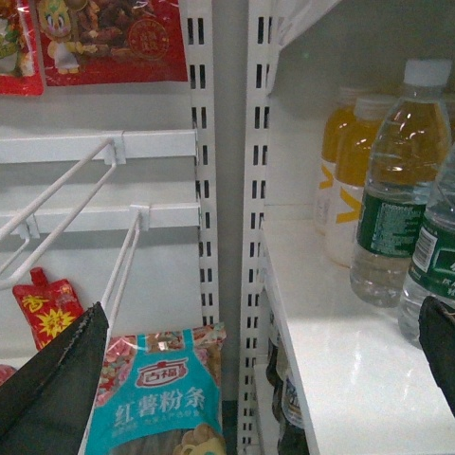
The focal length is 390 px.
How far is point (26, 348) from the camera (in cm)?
62.4
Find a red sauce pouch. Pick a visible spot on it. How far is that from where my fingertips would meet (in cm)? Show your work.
Where the fingertips would meet: pixel (261, 321), depth: about 10.0 cm
Red sauce pouch: pixel (50, 305), depth: about 57.8 cm
Ahead = object depth - fingertip depth = 57.8 - 10.0 = 47.8 cm
Right of the fingertips: about -27.7 cm
Down from the fingertips: about 8.4 cm
Straight-line distance = sqrt(ahead^2 + right^2 + down^2) = sqrt(47.8^2 + (-27.7)^2 + 8.4^2) = 55.9 cm
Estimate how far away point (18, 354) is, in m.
0.63
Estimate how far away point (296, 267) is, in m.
0.45
